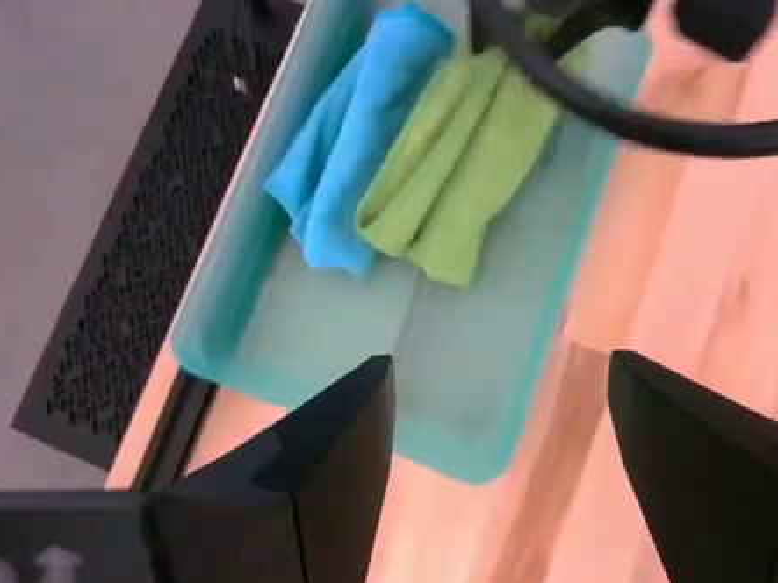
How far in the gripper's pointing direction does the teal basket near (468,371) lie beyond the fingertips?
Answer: 8.0 inches
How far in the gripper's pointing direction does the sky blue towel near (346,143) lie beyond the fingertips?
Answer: 8.5 inches
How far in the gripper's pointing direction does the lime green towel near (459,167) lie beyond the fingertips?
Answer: 8.7 inches
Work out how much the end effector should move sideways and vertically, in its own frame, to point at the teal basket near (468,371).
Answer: right: 0.1 inches and down: 4.4 inches
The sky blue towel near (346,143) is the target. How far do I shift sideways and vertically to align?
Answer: left: 2.5 inches and up: 0.8 inches
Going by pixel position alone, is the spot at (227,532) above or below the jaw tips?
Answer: below
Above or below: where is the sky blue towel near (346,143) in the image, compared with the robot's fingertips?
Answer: above
